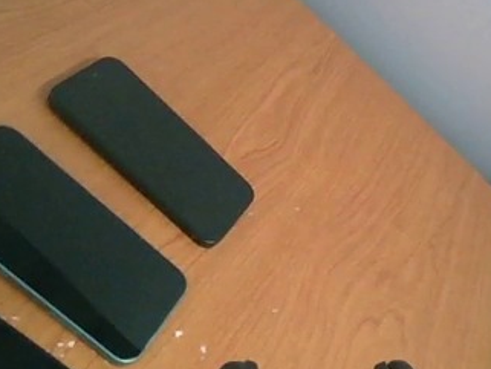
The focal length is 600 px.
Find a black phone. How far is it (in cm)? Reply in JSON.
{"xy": [104, 101], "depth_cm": 40.3}
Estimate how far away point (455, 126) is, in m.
0.750
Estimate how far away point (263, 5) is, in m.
0.615
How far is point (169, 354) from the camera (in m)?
0.339
